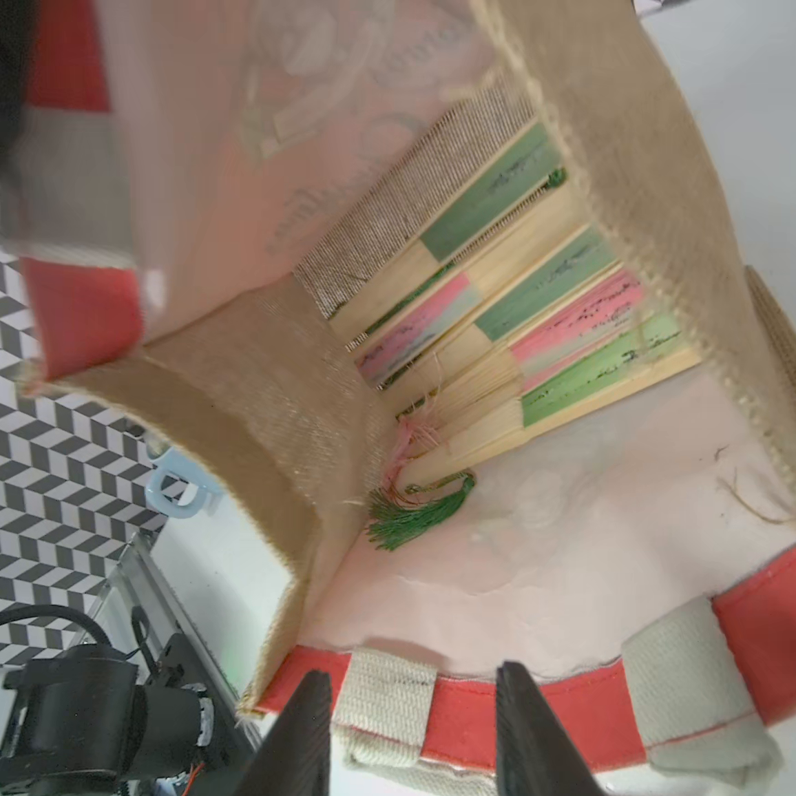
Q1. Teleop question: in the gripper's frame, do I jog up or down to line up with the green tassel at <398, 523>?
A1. Down.

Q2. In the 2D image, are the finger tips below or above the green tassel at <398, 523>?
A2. Below.

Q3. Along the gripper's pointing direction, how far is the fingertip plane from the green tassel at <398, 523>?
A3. Approximately 20.2 cm.

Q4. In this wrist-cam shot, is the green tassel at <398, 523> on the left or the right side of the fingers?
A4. Right.

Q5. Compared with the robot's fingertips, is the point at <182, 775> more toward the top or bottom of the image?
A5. Bottom.

